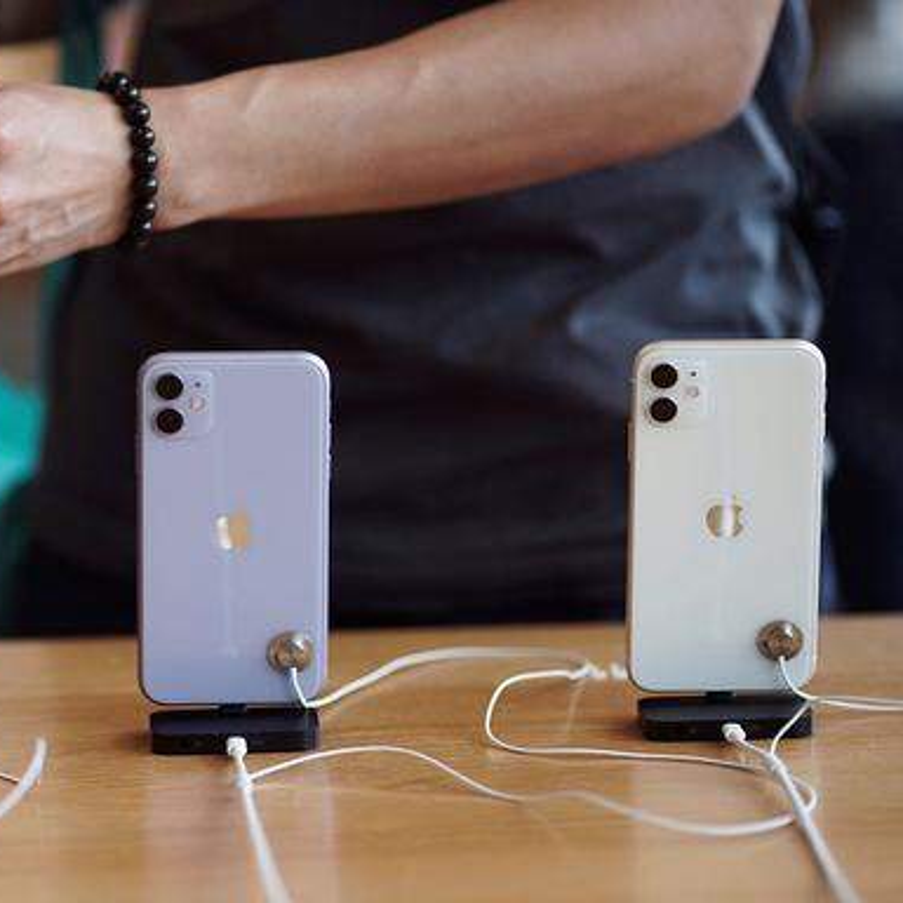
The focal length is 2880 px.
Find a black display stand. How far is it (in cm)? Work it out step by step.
Pixel: (718, 716)
Opposite edges: (640, 718), (810, 713)
Apparent span = √((810 - 640)² + (718 - 713)²) = 170 px
Real span ≈ 7.3 cm
Depth = focal length × real span / apparent span = 2880 × 7.3 / 170 = 123.7 cm
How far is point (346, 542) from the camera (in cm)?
155.0
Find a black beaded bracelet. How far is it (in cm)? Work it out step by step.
Pixel: (137, 158)
Opposite edges: (125, 74), (146, 243)
Apparent span = √((146 - 125)² + (243 - 74)²) = 170 px
Real span ≈ 7.7 cm
Depth = focal length × real span / apparent span = 2880 × 7.7 / 170 = 130.4 cm
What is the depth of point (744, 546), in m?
1.253
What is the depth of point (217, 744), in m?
1.232
